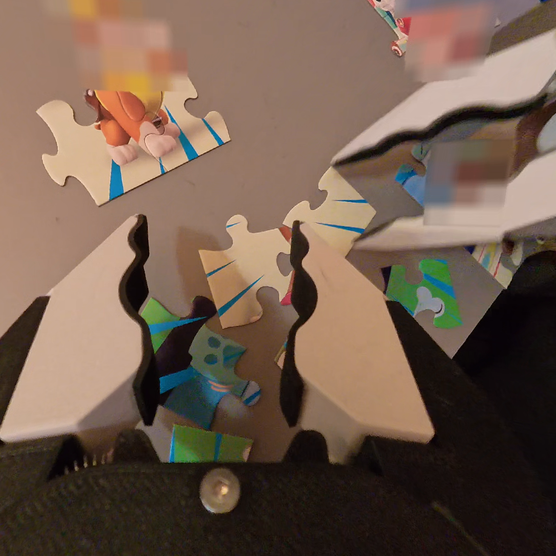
range the orange pup at x=127, y=149 to pixel x=317, y=347: 15 centimeters
sensor-to-orange pup at x=127, y=149 distance: 17 centimeters
distance from camera to pixel x=194, y=373: 17 centimeters
closest to lens, pixel x=94, y=541 or pixel x=317, y=347: Pixel x=94, y=541
more distant of pixel x=296, y=128 / pixel x=529, y=294: Pixel x=529, y=294
